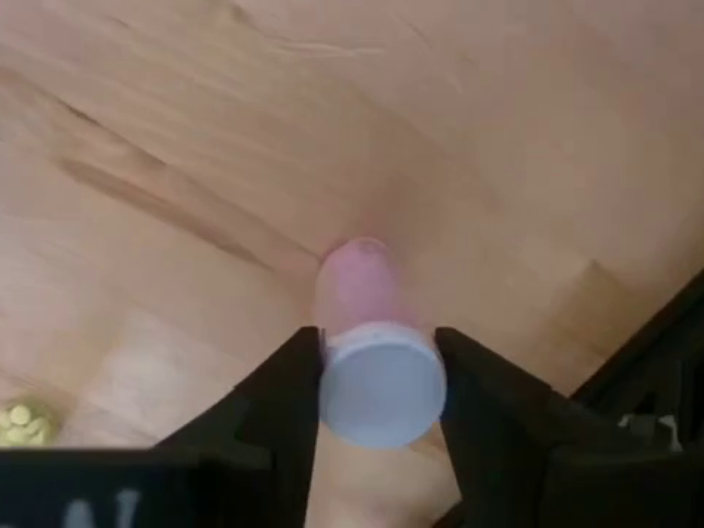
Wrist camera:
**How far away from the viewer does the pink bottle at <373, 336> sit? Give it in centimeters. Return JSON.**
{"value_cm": 9.2}

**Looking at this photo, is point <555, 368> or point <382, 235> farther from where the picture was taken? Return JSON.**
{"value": "point <555, 368>"}

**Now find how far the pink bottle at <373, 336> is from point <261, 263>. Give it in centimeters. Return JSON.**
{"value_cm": 6.8}

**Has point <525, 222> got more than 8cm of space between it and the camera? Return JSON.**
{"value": true}

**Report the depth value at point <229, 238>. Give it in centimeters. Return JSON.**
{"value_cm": 14.6}

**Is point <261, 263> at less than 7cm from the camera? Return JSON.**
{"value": false}

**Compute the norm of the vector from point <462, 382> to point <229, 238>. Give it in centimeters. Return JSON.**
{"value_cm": 8.8}

